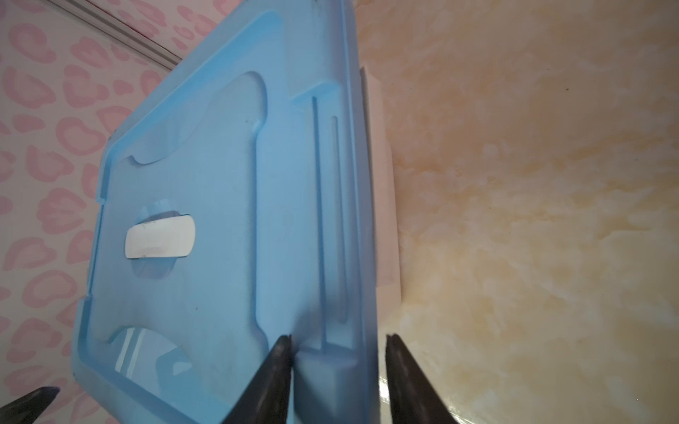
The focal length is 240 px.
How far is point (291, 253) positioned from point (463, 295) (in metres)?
0.187

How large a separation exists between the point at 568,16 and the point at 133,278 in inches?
16.15

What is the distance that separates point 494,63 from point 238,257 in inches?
10.71

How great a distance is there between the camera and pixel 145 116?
0.211m

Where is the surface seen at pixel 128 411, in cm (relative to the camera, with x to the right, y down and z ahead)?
(-14.0, 12.5, 15.9)

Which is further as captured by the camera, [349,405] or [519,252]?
[519,252]

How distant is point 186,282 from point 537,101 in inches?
11.74

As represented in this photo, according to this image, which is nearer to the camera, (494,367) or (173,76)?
(173,76)

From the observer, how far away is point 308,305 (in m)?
0.089

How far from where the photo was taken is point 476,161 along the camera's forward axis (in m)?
0.223

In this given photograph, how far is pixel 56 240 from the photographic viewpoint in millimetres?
488

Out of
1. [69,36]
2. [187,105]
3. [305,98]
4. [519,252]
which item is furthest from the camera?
[69,36]

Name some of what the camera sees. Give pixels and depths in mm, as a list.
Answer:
- blue lid (206, 184): 144 mm

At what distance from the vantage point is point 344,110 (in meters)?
0.089

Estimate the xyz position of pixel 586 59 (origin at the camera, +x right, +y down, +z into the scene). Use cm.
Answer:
(19.7, -11.4, 18.8)

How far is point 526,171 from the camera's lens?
20.1 cm

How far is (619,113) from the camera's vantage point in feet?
0.573

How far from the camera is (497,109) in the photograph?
0.716ft
